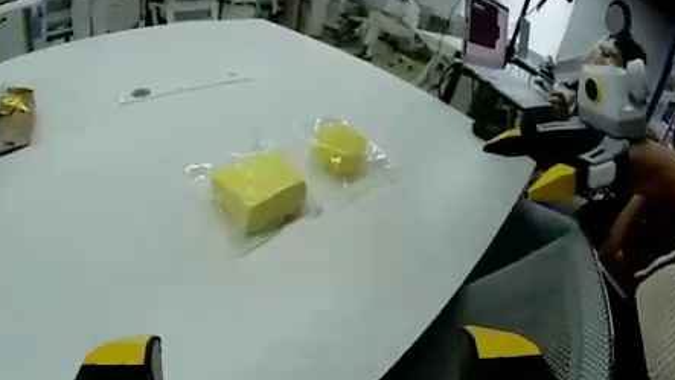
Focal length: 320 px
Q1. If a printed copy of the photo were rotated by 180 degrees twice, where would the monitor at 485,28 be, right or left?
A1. Right.

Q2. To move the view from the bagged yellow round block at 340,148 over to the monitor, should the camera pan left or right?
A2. Right.

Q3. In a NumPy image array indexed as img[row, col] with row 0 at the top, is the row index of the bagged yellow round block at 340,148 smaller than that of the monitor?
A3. No.

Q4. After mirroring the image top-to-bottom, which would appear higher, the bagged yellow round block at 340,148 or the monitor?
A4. The bagged yellow round block.

